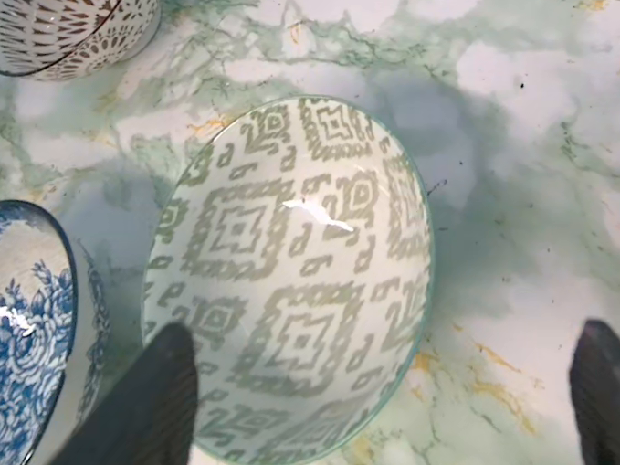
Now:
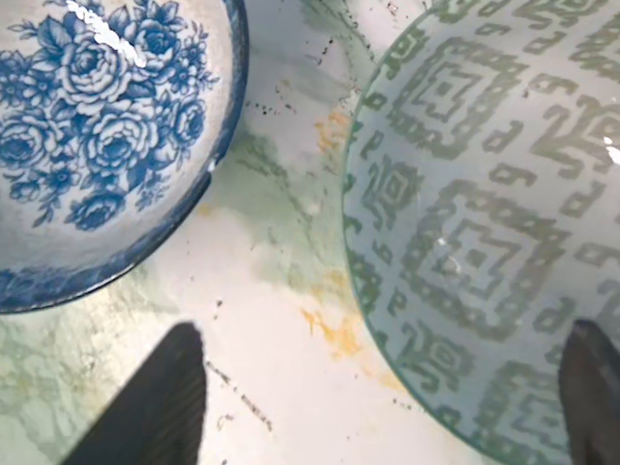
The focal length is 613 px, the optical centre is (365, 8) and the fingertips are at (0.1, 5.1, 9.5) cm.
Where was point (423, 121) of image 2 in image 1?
[232, 260]
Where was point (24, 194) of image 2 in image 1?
out of view
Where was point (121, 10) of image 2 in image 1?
[38, 294]
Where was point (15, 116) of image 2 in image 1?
out of view
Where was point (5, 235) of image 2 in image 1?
out of view
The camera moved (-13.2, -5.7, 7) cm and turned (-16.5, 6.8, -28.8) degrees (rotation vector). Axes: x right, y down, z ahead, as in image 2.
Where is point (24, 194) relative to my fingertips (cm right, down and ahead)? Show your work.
In image 1: out of view, so can't triangulate
Depth ≈ 20.0 cm
Right of the camera ≈ -11.2 cm
Down from the camera ≈ 5.7 cm
From the fingertips = (right, down, depth) - fingertips = (-11.2, 5.7, 20.0) - (0.1, 5.1, 9.5) = (-11.3, 0.6, 10.5) cm
Between the fingers? no
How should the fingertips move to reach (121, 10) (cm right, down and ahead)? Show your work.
In image 1: (38, 294)
Lens distortion: small
Corrected for the turn = (38, 294) rotated by (16.5, -6.8, 28.8) degrees = (-100, -89)
Disparity in x = -100 - 121 = -221 px
Pixels from centre = -100 - 365 = -465 px
Depth = (focal length × move right - pixels from centre × move ahead) / disparity = (613 × (-13.2) - (-465) × 7) / (-221) = (-8091.6 - (-3255)) / (-221) = -4836.6 / (-221) = 21.9 cm
Right of the camera = (x - centre x) × depth / focal length = (121 - 365) × 21.9 / 613 = -8.7 cm
Down from the camera = (y - centre y) × depth / focal length = (10 - 8) × 21.9 / 613 = 0.1 cm
From the fingertips = (right, down, depth) - fingertips = (-8.7, 0.1, 21.9) - (0.1, 5.1, 9.5) = (-8.8, -5.0, 12.4) cm
Between the fingers? no
